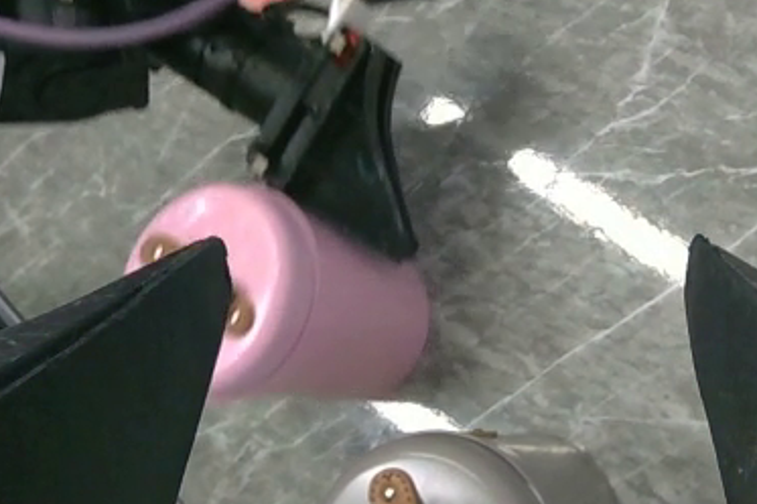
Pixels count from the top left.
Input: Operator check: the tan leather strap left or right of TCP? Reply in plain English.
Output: The tan leather strap lies to the gripper's left.
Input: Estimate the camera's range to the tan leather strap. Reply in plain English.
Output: From where the picture was taken, the tan leather strap is about 0.321m away.
